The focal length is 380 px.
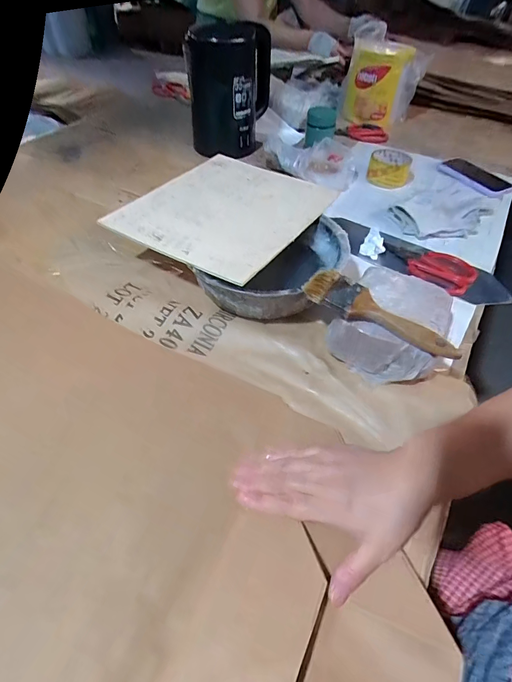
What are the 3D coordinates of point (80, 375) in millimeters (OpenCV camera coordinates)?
(-185, 36, 399)

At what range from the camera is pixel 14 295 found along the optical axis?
0.476 meters

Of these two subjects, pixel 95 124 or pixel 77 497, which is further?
pixel 95 124

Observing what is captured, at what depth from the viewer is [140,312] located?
0.511 meters

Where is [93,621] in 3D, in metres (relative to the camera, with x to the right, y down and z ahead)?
(-0.116, 0.200, 0.269)

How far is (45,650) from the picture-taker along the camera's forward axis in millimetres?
257

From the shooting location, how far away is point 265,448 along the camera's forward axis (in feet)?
1.211

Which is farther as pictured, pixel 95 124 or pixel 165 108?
pixel 165 108

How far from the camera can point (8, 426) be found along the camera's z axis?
34.7 centimetres

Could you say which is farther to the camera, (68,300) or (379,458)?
(68,300)

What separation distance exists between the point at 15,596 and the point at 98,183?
2.498ft

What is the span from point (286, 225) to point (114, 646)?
0.485 m

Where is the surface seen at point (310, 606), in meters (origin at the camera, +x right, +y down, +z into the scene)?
(0.040, 0.193, 0.275)

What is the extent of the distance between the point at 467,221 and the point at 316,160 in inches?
13.07

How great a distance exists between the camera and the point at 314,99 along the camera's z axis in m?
1.050

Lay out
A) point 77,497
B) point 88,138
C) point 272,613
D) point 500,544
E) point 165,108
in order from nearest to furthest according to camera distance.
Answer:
point 272,613 → point 77,497 → point 500,544 → point 88,138 → point 165,108

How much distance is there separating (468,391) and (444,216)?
1.250 feet

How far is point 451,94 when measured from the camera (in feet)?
3.940

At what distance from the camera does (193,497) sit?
332mm

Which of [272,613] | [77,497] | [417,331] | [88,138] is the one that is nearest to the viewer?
[272,613]

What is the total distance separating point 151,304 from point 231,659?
1.303 feet

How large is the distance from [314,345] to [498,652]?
12.44 inches

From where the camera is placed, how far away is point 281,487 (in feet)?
1.072
